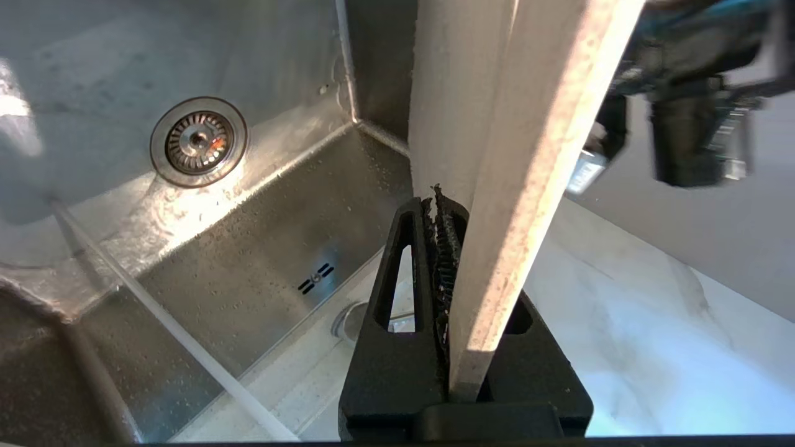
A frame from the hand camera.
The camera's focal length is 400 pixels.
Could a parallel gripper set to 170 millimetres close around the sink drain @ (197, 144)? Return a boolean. True
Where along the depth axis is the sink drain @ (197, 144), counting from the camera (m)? 0.474 metres
